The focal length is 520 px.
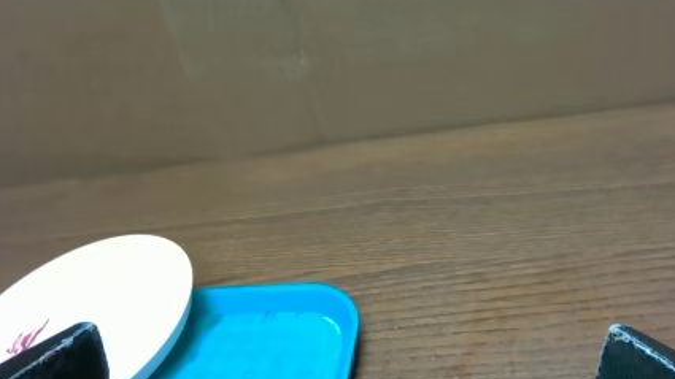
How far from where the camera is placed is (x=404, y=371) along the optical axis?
12.61 inches

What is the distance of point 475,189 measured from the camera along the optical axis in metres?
0.485

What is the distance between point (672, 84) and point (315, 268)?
0.435 meters

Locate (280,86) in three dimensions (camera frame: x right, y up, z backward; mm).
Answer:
(-69, 126, -626)

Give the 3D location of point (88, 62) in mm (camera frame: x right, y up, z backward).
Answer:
(-318, 163, -656)

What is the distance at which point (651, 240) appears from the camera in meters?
0.369

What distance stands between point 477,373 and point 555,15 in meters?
0.391

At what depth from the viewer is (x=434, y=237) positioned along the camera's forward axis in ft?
1.425

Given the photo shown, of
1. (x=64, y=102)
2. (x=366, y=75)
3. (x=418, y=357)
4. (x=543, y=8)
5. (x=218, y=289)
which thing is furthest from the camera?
(x=64, y=102)

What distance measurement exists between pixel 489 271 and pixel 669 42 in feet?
1.133

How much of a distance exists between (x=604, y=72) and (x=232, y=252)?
17.14 inches

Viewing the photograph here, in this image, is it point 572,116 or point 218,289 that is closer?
point 218,289

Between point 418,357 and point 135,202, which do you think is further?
point 135,202

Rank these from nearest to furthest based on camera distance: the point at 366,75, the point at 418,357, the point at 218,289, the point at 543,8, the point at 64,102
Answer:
the point at 418,357, the point at 218,289, the point at 543,8, the point at 366,75, the point at 64,102

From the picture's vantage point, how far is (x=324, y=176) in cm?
58.1

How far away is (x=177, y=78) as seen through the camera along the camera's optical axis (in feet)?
2.116

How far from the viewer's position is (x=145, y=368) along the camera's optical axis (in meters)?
0.330

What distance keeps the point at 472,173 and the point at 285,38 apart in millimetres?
264

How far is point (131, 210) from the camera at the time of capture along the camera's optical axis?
2.029ft

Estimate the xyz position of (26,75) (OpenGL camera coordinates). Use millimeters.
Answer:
(-414, 153, -685)

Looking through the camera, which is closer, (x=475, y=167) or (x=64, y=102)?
(x=475, y=167)

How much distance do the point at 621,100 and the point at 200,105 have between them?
0.502 metres

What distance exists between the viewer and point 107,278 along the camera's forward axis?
447 millimetres
